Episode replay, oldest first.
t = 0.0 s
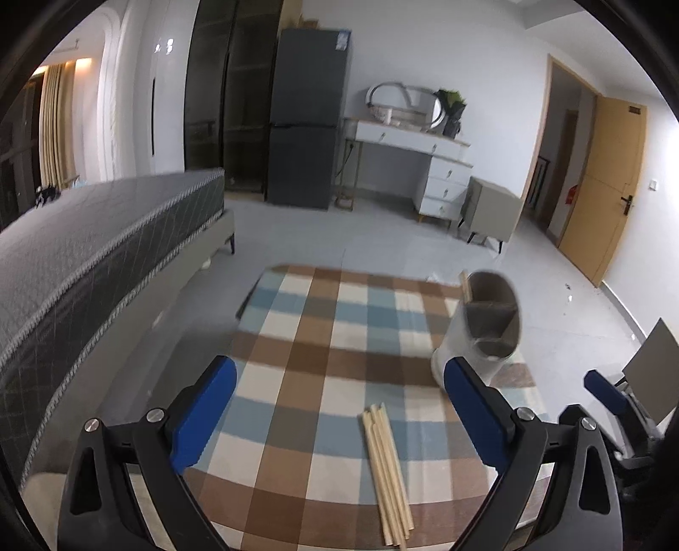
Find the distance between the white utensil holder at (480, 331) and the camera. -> 35.9 cm
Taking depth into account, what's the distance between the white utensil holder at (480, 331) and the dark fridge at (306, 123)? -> 170.6 cm
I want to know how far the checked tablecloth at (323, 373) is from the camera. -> 39.0 cm
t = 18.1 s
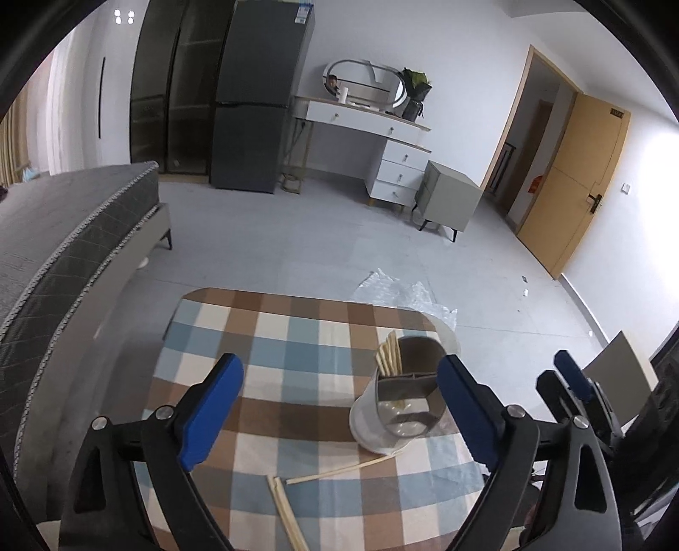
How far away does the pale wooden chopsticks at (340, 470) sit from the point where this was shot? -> 32.7 cm
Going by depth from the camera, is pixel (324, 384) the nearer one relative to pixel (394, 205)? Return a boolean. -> true
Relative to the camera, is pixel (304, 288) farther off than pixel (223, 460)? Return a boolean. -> true
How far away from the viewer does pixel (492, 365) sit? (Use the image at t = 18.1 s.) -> 101.7 cm
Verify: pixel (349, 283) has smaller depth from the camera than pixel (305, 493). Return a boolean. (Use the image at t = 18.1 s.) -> false
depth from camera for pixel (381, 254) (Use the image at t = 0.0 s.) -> 147.6 cm
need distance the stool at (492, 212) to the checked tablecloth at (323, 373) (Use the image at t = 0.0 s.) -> 180.3 cm
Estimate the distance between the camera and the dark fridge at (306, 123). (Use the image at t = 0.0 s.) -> 150.6 cm
